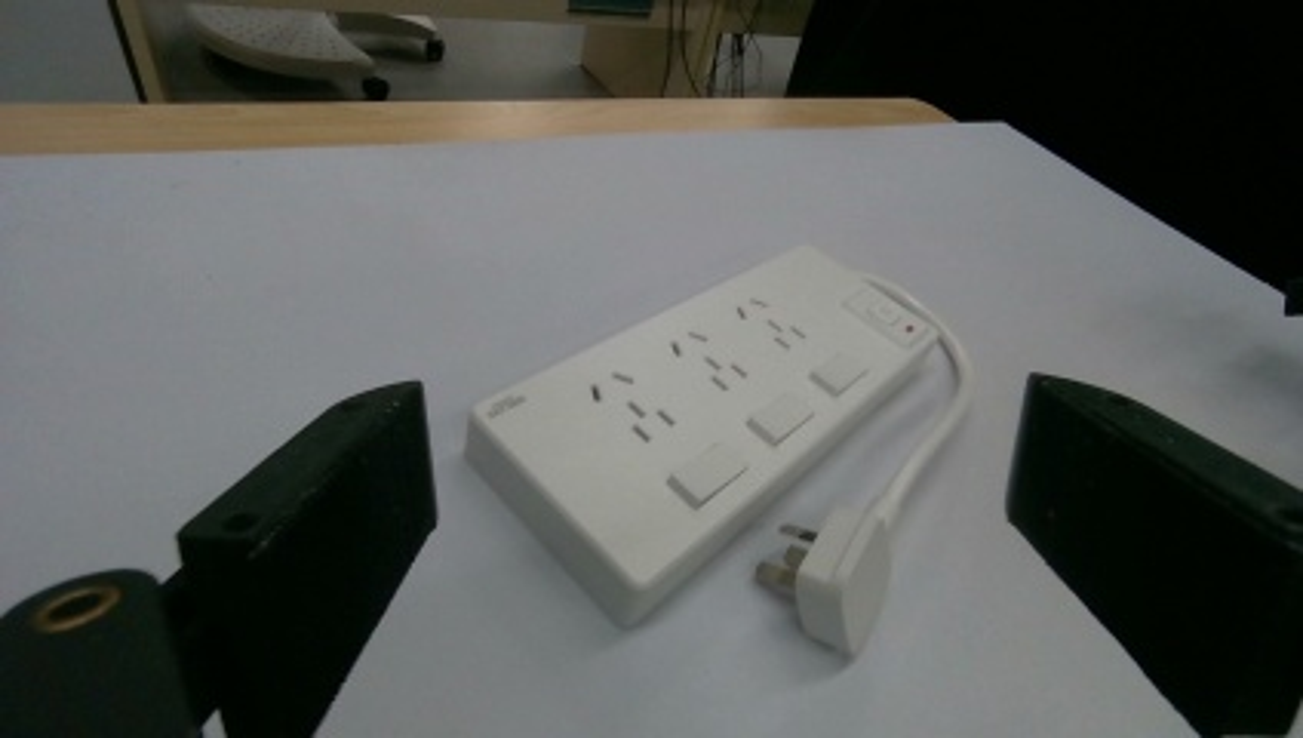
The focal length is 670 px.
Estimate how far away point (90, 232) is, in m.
0.280
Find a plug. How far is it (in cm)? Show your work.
Location: (834, 570)
Edges: (802, 622), (857, 512)
Apparent size = √((857 − 802)² + (622 − 512)²) = 123 px
Real size ≈ 3.9 cm
Distance from the camera = focal length × real size / apparent size = 670 × 3.9 / 123 = 21.2 cm
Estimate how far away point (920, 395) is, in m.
0.325
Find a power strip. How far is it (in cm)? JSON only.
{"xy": [643, 444], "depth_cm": 23.1}
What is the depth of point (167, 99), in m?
1.222
